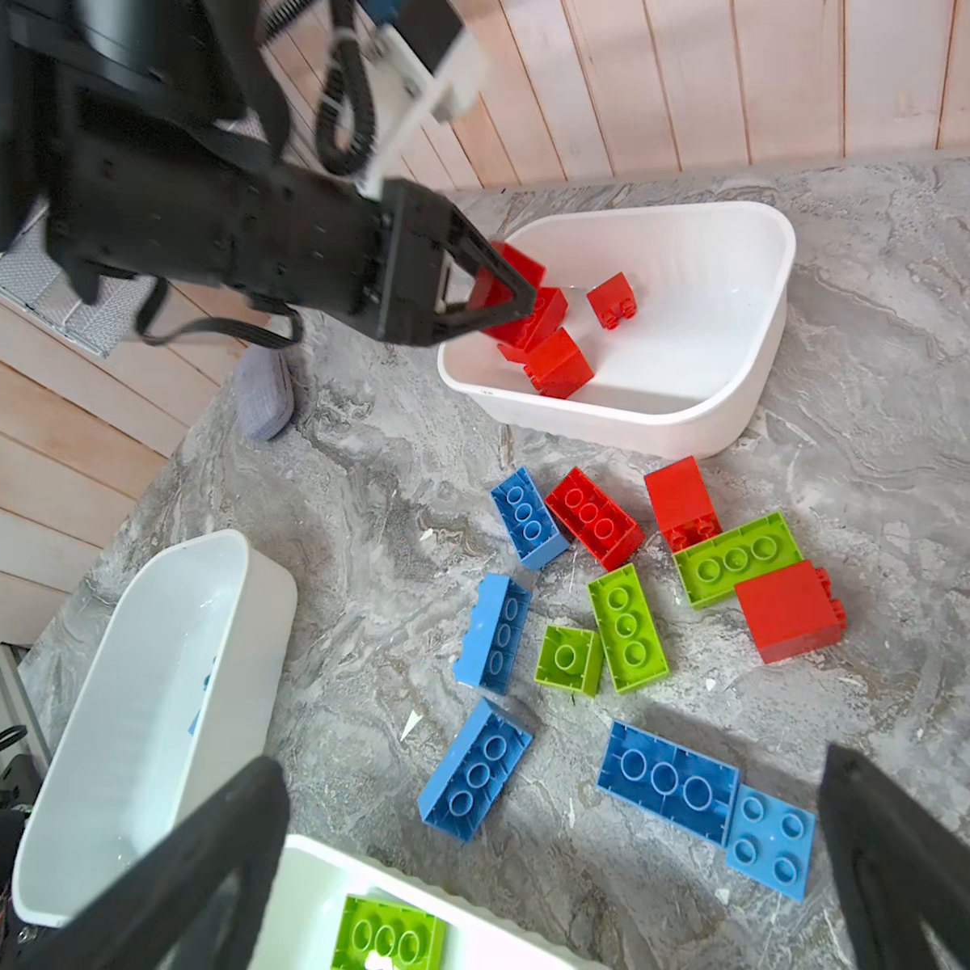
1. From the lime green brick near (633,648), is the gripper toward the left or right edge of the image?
left
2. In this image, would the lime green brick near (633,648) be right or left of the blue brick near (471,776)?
right
